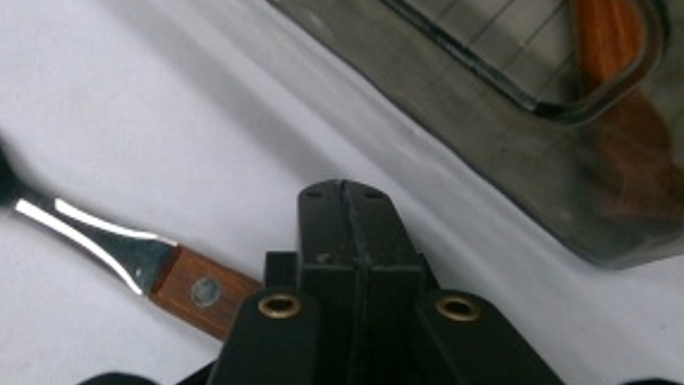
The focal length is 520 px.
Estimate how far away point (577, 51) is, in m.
0.130
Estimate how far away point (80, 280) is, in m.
0.111
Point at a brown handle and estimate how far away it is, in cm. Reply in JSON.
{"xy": [199, 290], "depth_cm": 10.3}
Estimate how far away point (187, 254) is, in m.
0.105
